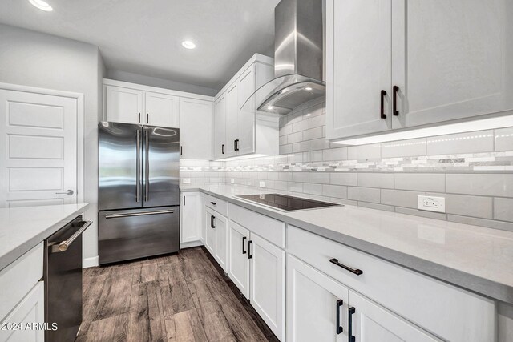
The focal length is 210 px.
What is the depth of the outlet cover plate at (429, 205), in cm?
110.5
